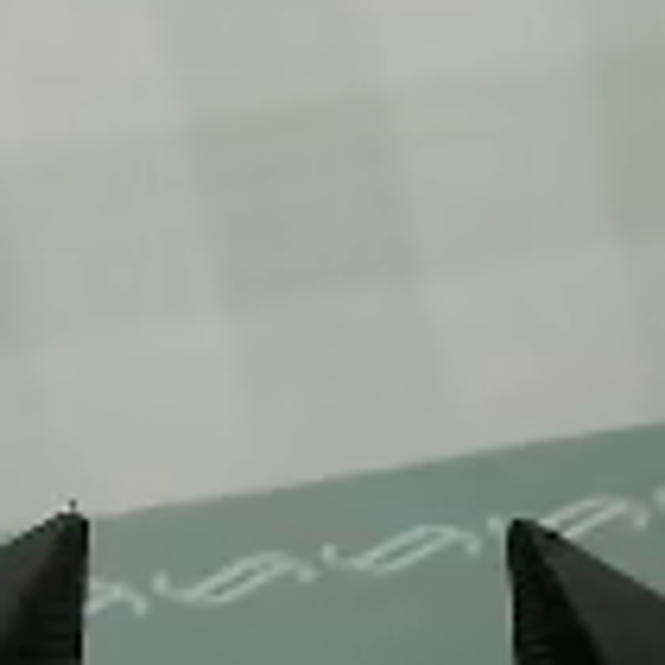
Q1. Measure how far point (66, 421) and point (155, 585) are from each other.
[A] 7.8 cm [B] 15.4 cm [C] 3.9 cm
A1. [C]

Q2. Measure how far point (402, 307) and point (199, 212) are from each other.
[A] 4.5 cm [B] 3.0 cm
A2. [A]

Q3. Measure how far point (47, 370) and point (319, 402) are from each other.
[A] 2.8 cm [B] 1.4 cm [C] 5.5 cm [D] 0.7 cm
A3. [C]

Q4. Give me the range from the camera to point (319, 402).
[A] 30.9 cm [B] 18.5 cm [C] 11.0 cm [D] 6.6 cm
A4. [A]

